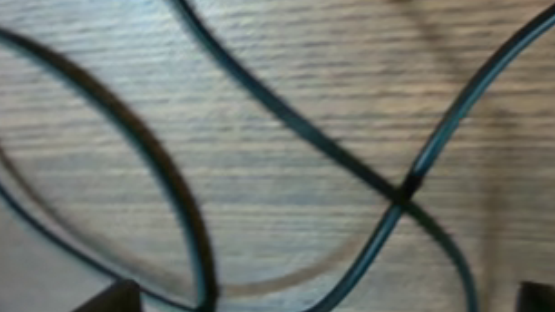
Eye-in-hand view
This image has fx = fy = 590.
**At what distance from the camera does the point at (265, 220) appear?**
It's about 0.167 m away.

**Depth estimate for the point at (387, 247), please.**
The point at (387, 247) sits about 0.157 m away.

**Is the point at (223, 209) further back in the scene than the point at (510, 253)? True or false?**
true

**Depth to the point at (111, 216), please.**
Depth: 0.187 m.

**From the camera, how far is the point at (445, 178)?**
Somewhere near 0.145 m.

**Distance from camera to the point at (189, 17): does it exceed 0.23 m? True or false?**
false

